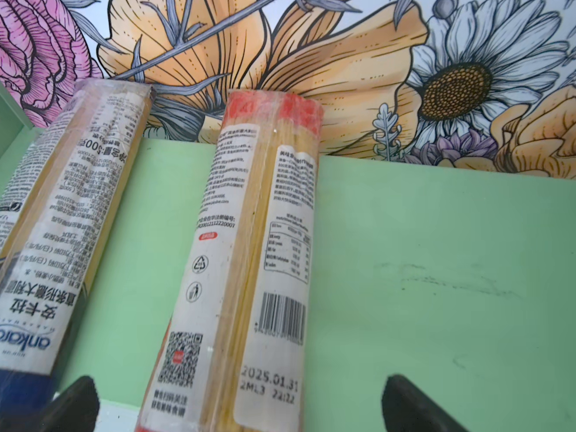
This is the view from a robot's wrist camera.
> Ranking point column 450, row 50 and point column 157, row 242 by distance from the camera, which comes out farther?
Point column 450, row 50.
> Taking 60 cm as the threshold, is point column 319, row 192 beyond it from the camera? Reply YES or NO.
NO.
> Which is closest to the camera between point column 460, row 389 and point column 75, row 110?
Point column 460, row 389.
